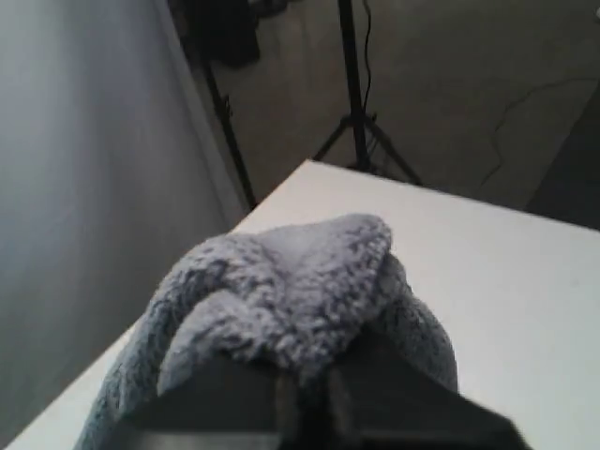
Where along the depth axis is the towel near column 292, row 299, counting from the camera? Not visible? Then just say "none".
Somewhere near 8 centimetres.

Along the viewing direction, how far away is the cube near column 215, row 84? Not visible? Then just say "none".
none

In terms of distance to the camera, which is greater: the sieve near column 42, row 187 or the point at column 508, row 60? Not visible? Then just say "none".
none

